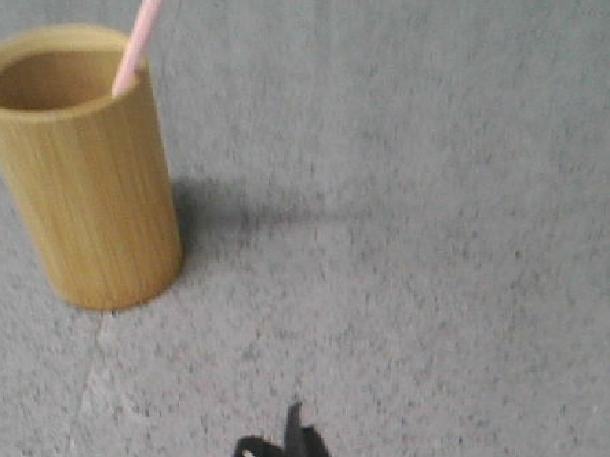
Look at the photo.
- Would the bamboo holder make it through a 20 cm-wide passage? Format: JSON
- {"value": true}
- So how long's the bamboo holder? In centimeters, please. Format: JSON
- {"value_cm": 14.6}
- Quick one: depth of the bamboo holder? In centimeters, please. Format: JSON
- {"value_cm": 30.5}
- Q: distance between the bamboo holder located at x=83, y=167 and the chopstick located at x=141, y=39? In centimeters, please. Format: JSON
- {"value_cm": 6.1}
